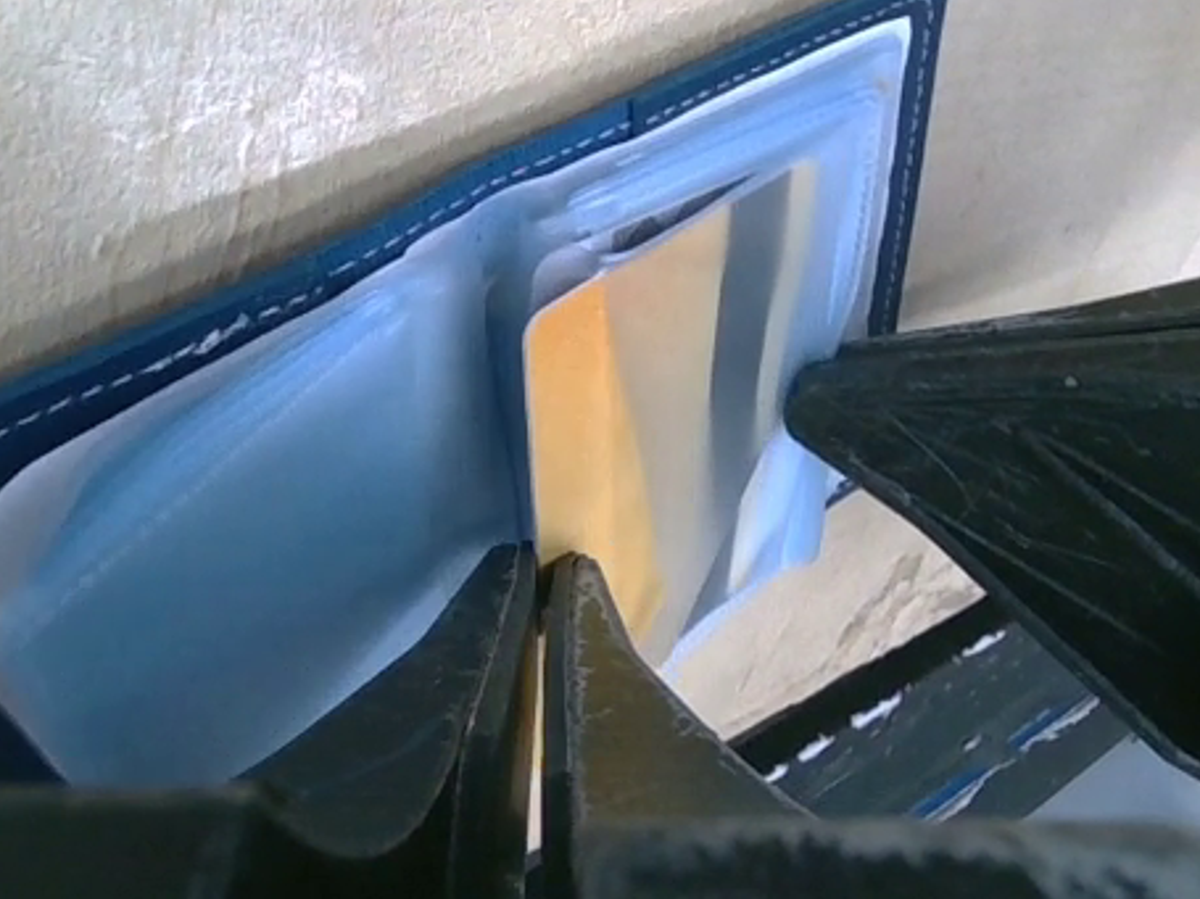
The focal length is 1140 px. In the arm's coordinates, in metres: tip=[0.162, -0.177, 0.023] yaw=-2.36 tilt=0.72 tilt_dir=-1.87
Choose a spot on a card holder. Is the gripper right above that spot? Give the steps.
Card holder: at (80, 586)
Where the gripper would land: (484, 519)
Error right in the image ≈ -0.052 m
Error up in the image ≈ 0.015 m (as if seen from straight overhead; perspective puts the point's pixel below the landing spot)
Image right, in the arm's axes = (cos(yaw), sin(yaw)) = (cos(-2.36), sin(-2.36)) = (-0.710, -0.704)
Image up, in the arm's axes = (-sin(yaw), cos(yaw)) = (0.704, -0.710)
Move = error right · image right + error up · image up = -0.052 · (-0.710, -0.704) + 0.015 · (0.704, -0.710) = (0.047, 0.026) m
Target = tip + move = (0.162, -0.177) + (0.047, 0.026) = (0.209, -0.151) m
Length of the move = √(0.047² + 0.026²) = 0.054 m
Lined up (within 0.02 m)? 0.054 ≥ 0.02, so no
